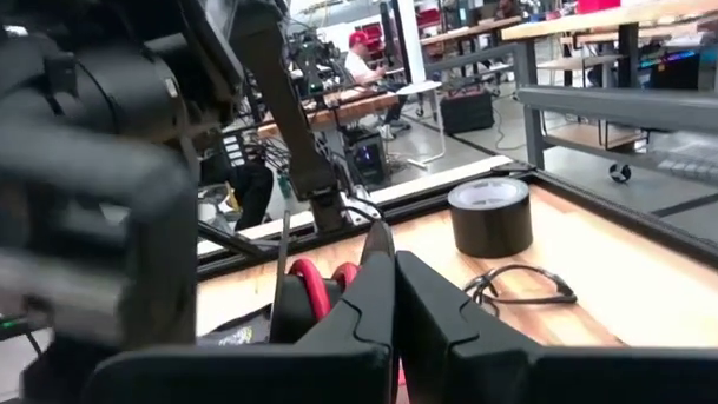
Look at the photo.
* **the spot at pixel 693,71 distance from lens:** 261 centimetres
* **viewer distance to the spot at pixel 579,64:** 174 centimetres
* **the spot at pixel 643,189 camera depth:** 209 centimetres
* **more distant: the spot at pixel 482,239 or the spot at pixel 71,97:** The spot at pixel 482,239
* **nearer of the spot at pixel 321,209 and the spot at pixel 30,61:** The spot at pixel 30,61
* **Distance (the spot at pixel 71,97, the spot at pixel 321,209):** 53 centimetres
